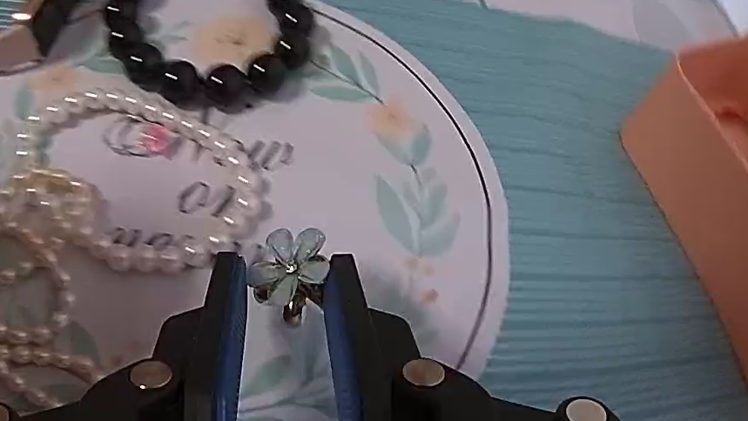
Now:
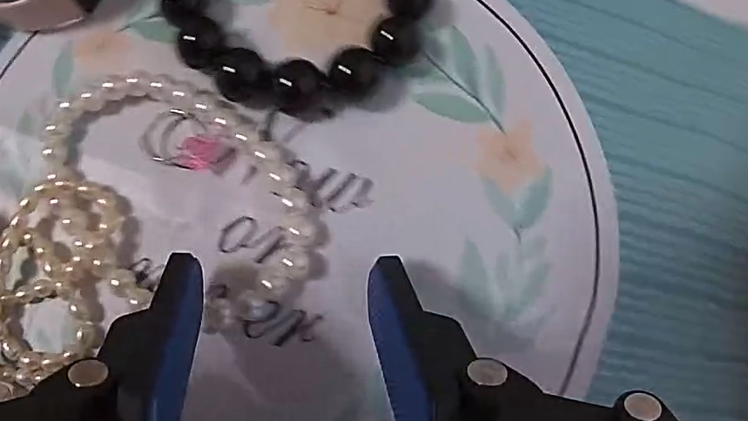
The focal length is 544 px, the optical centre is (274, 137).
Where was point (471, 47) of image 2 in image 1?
[347, 55]
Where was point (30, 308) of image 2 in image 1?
[12, 287]
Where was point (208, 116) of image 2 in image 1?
[157, 115]
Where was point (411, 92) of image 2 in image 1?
[308, 88]
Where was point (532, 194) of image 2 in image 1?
[416, 142]
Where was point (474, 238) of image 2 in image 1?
[381, 175]
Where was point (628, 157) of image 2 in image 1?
[484, 111]
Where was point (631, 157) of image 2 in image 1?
[487, 110]
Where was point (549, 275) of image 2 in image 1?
[448, 194]
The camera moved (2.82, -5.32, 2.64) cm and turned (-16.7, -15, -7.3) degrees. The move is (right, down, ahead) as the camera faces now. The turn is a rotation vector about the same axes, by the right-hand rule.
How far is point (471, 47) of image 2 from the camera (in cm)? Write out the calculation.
Same point in image 1: (347, 55)
Lens distortion: too large to triangulate
Depth by eye ≈ 14.3 cm
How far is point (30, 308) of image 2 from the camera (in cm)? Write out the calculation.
Same point in image 1: (12, 287)
Lens distortion: too large to triangulate
Depth by eye ≈ 12.8 cm
